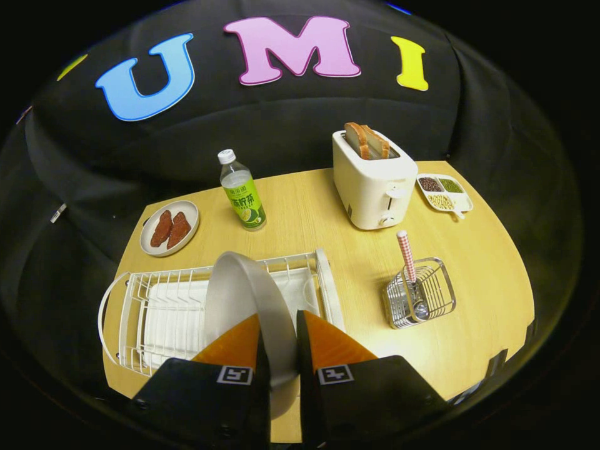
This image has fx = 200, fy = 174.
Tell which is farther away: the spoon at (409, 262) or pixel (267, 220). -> pixel (267, 220)
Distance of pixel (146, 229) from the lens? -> 47.1 cm
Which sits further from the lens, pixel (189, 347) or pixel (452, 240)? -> pixel (452, 240)
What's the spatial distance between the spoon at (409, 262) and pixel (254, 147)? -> 54.3 cm
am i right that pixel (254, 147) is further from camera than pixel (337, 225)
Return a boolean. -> true
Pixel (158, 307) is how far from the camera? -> 31.7 cm
